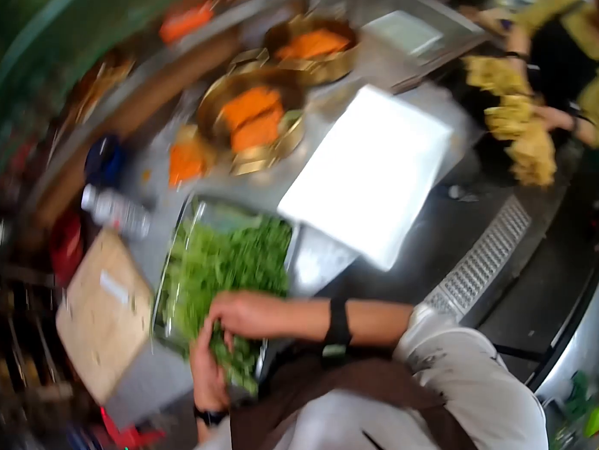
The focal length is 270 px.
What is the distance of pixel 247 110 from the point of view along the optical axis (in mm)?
621

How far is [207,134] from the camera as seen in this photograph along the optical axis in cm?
67.3

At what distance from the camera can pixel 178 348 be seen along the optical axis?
555 mm

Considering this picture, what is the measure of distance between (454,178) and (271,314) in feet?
4.646

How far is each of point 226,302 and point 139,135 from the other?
2.246 feet

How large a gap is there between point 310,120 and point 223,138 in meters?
0.243

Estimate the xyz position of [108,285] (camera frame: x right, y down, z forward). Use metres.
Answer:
(-0.544, 0.173, 0.593)

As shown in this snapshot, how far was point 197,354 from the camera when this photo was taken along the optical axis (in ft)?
1.184

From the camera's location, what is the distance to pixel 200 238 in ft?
2.006

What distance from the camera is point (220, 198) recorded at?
0.638 meters

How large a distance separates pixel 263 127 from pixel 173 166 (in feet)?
0.875

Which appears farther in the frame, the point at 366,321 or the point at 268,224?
the point at 268,224

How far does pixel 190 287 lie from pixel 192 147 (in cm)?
33.1

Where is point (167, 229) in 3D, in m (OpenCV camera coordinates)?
(-0.365, 0.015, 0.670)

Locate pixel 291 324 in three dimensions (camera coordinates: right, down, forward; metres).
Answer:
(-0.012, 0.136, 0.345)

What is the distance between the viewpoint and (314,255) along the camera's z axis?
0.575 metres

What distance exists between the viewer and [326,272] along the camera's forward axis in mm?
564

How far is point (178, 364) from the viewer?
0.543m

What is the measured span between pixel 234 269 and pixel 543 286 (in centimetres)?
138.9
